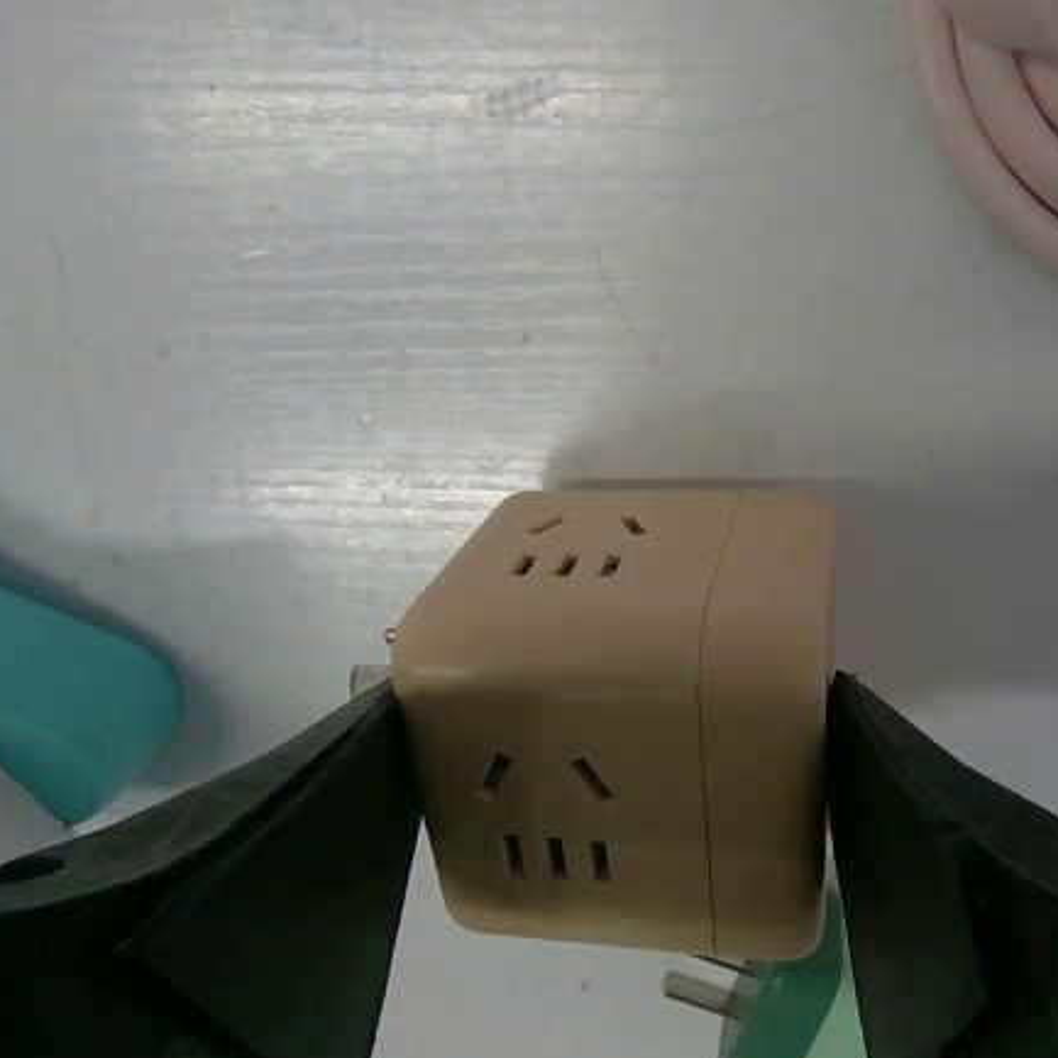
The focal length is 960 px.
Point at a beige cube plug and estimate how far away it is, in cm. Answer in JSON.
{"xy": [609, 670], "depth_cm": 12.0}
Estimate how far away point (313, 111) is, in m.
0.162
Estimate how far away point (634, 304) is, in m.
0.164
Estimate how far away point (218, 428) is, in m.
0.188
